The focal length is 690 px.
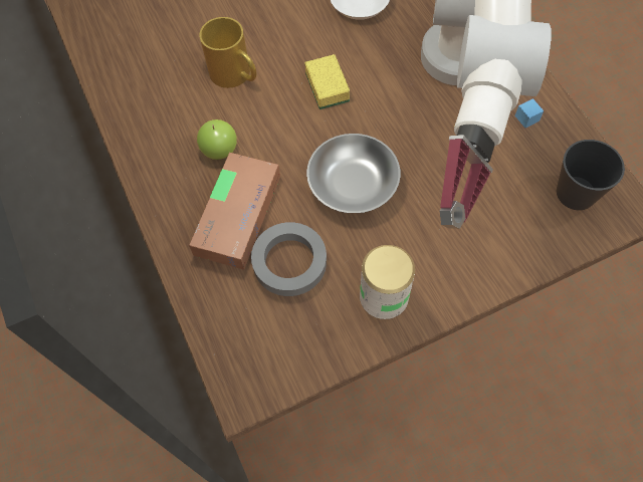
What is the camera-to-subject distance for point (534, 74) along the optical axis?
3.039 ft

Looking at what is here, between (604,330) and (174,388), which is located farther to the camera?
(604,330)

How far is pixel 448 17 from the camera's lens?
43.34 inches

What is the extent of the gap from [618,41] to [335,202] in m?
1.712

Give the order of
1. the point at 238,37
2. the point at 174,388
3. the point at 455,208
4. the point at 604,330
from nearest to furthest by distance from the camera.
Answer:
the point at 455,208
the point at 174,388
the point at 238,37
the point at 604,330

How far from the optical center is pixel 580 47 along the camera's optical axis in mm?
2350

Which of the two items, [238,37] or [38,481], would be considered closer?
[238,37]

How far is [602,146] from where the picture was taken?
1.064m

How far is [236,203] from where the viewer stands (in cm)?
108.3

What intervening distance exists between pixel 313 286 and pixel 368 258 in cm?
13.3

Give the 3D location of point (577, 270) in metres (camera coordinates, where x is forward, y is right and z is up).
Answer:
(1.078, 0.400, -0.046)

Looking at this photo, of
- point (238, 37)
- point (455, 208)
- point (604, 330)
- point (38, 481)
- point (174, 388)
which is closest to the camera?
point (455, 208)

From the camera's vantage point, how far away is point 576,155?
1086mm

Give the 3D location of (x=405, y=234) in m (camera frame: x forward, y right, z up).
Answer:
(1.095, 0.133, 0.010)

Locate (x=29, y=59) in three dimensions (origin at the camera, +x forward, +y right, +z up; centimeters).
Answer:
(102.1, -43.3, 26.9)

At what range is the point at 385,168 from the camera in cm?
113.5

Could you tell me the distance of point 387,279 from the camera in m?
0.942

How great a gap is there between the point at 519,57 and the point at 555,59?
1.549 metres

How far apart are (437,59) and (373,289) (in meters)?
0.484

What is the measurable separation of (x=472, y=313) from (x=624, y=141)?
4.671 ft

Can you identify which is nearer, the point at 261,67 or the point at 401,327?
the point at 401,327

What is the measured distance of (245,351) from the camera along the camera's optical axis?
1.015 meters

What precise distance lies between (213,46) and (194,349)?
547 millimetres
